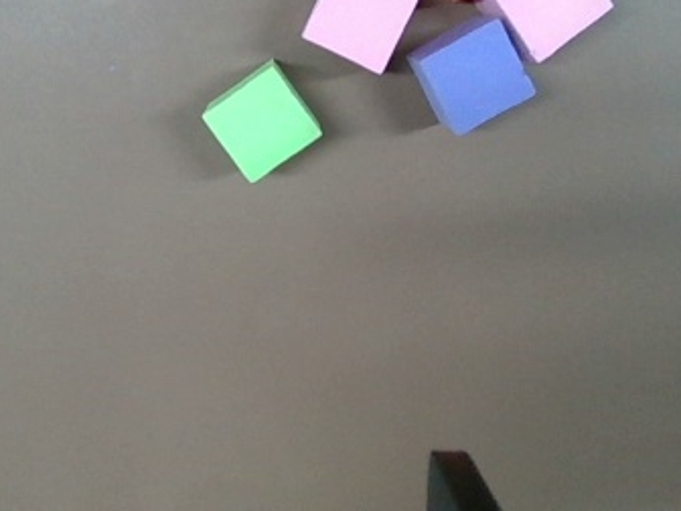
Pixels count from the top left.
Q1. If a tool sweeps the pink block near (x=359, y=15) rightward in the camera image, does the pink block near (x=359, y=15) get closer to the blue block near (x=473, y=76)?
A1. yes

Q2. Claim one: the blue block near (x=473, y=76) sits left of the pink block near (x=359, y=15). Claim two: the blue block near (x=473, y=76) sits right of the pink block near (x=359, y=15). Which claim is false, the second claim or the first claim?
A2. the first claim

